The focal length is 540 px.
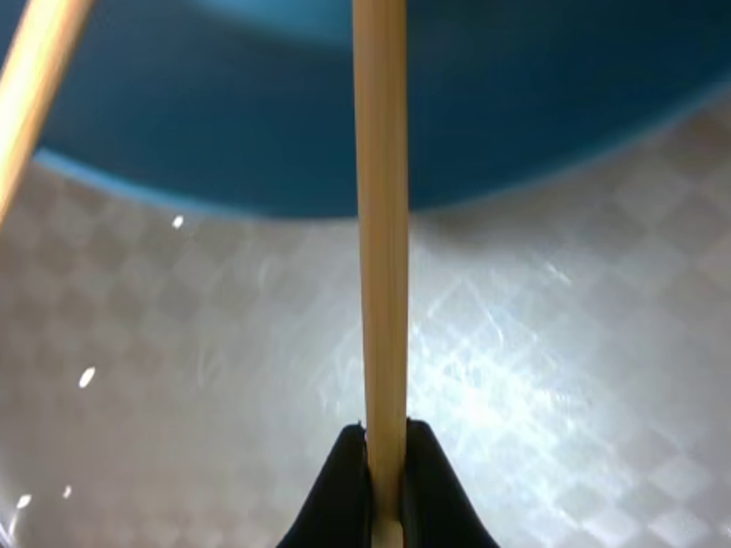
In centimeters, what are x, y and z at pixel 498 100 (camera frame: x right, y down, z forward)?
(2.2, -2.8, 8.7)

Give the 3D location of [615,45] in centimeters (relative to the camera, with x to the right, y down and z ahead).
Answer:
(3.8, -3.5, 8.1)

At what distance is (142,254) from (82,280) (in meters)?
0.02

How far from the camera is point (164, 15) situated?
4.51 inches

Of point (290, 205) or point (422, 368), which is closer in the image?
point (290, 205)

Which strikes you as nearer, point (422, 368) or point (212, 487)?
point (422, 368)

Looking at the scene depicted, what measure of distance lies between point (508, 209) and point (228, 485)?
4.94 inches

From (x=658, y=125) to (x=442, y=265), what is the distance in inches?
2.81

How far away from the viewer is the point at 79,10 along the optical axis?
0.08 metres

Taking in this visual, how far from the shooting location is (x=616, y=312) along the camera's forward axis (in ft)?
0.42

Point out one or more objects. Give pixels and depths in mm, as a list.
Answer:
- blue plate (598, 75): 79 mm

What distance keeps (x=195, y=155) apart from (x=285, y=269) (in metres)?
0.06

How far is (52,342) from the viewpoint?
170 millimetres

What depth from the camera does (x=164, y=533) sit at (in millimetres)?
192

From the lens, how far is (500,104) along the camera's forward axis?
87 mm

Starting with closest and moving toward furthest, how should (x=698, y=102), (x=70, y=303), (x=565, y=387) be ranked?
1. (x=698, y=102)
2. (x=565, y=387)
3. (x=70, y=303)

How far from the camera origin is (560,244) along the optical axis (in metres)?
0.13

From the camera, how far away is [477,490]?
157mm
